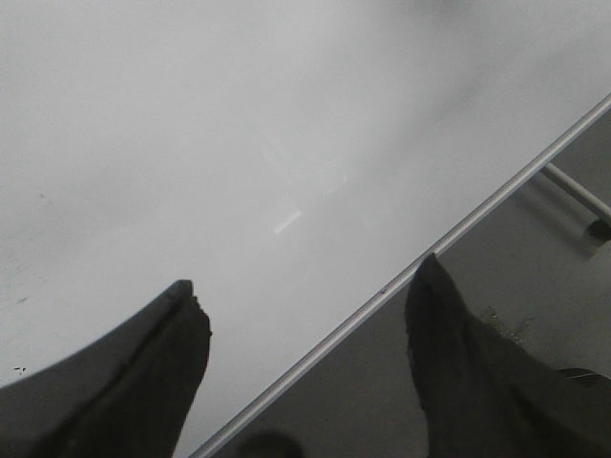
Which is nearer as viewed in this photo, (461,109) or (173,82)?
(173,82)

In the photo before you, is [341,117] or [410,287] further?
[341,117]

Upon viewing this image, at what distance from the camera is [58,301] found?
317 millimetres

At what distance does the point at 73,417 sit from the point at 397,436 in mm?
1122

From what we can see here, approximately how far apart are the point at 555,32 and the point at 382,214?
23.9 centimetres

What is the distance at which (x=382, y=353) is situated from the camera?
111.9 centimetres

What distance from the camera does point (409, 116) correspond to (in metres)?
0.403

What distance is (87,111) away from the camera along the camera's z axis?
286mm

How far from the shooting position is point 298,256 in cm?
40.0

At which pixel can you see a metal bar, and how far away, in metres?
(579, 192), 1.201 metres

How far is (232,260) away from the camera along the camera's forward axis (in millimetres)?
371

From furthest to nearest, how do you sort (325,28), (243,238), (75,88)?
(243,238), (325,28), (75,88)

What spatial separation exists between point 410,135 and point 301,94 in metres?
0.116

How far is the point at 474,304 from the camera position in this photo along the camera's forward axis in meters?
1.152

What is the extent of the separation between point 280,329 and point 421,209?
0.574ft

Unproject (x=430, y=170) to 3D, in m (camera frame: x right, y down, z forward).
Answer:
(0.116, -0.035, 0.438)

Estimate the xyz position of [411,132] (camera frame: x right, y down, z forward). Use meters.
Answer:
(0.093, -0.066, 0.411)

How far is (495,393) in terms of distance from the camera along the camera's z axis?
0.074 metres
